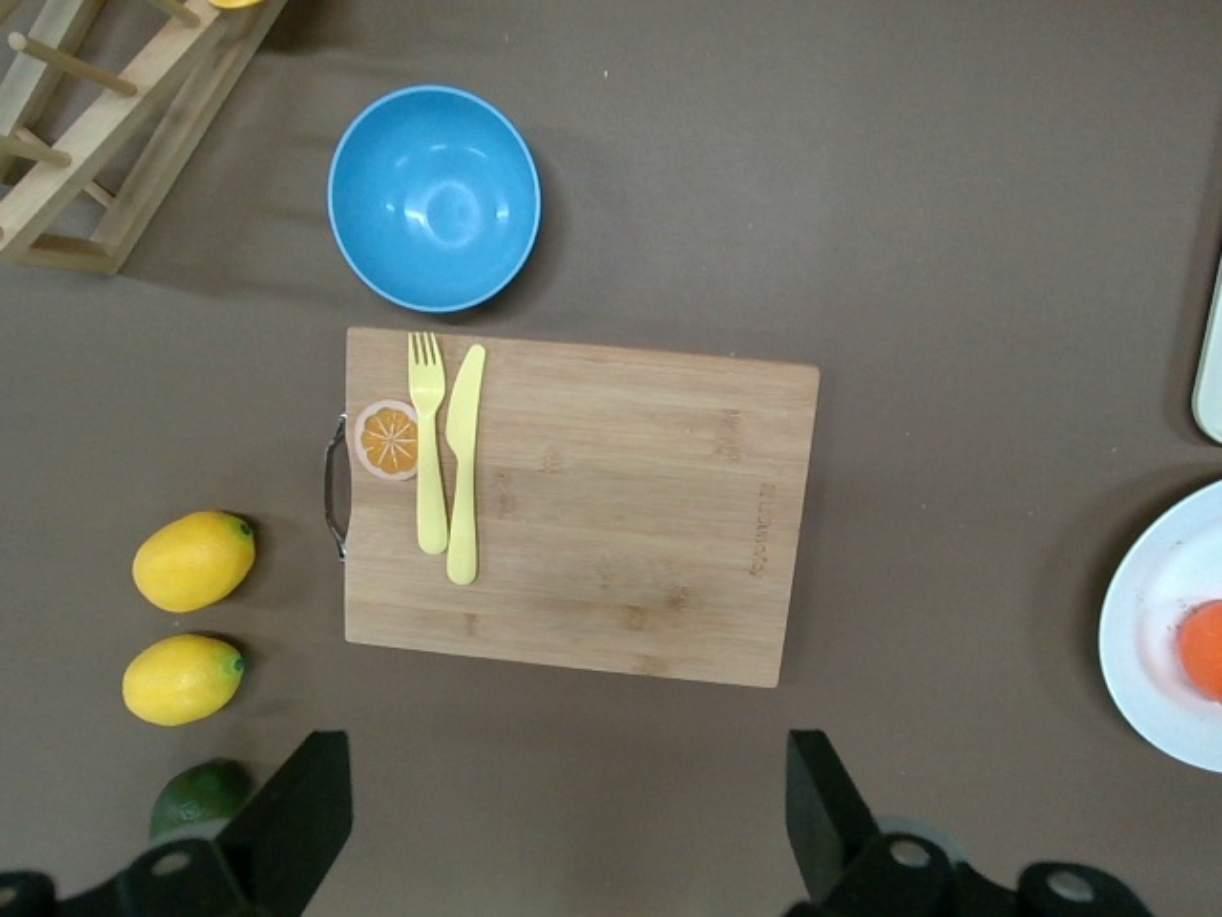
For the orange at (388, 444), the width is four centimetres.
